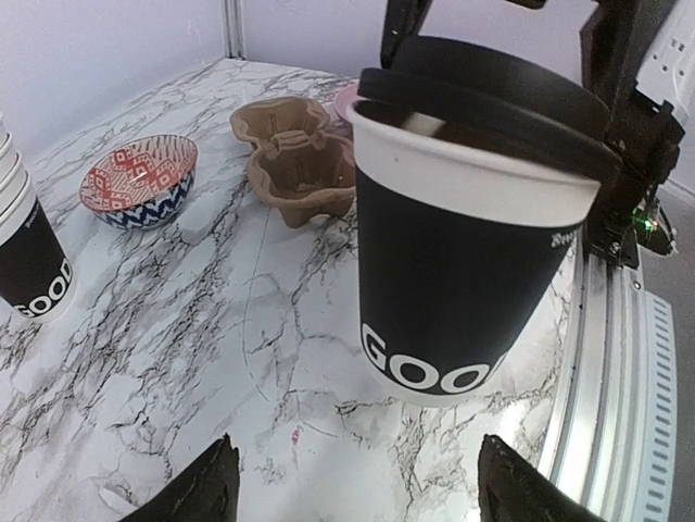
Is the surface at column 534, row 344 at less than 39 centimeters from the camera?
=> Yes.
